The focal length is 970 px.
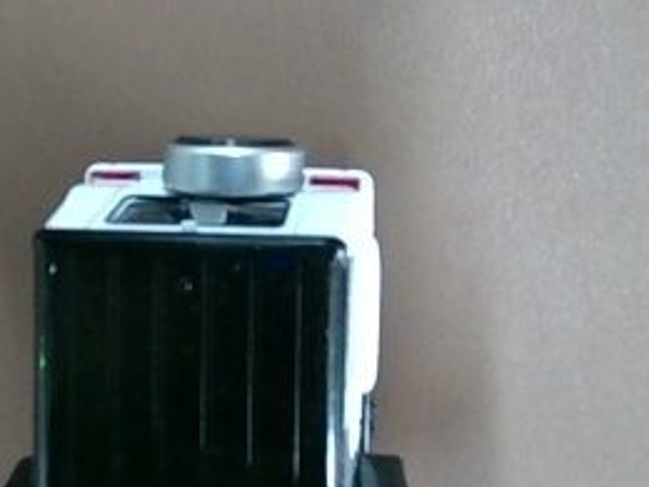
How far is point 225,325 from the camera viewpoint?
12.2cm

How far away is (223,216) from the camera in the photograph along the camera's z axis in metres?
0.129

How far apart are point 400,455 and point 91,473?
71 mm

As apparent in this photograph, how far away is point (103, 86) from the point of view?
17.1cm

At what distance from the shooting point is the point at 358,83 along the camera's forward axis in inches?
6.72

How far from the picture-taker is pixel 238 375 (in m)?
0.122

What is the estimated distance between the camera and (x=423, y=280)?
176mm

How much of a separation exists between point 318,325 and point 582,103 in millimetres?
76

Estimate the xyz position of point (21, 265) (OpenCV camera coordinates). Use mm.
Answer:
(-56, 4, 175)

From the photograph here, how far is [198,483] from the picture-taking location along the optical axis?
12.5cm

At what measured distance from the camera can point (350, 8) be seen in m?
0.169

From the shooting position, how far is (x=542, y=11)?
0.169 metres

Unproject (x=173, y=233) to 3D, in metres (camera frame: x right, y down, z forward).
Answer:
(-0.019, -0.001, 0.122)

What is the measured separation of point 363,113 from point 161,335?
66mm

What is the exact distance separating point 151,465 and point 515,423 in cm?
7.9

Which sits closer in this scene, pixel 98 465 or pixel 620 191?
pixel 98 465

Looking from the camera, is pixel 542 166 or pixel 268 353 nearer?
pixel 268 353

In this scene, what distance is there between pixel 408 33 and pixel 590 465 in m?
0.084

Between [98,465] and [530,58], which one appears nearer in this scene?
[98,465]

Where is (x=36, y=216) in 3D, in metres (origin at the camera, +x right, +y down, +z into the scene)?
(-0.053, -0.005, 0.174)

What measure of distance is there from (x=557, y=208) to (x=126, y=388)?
87 mm
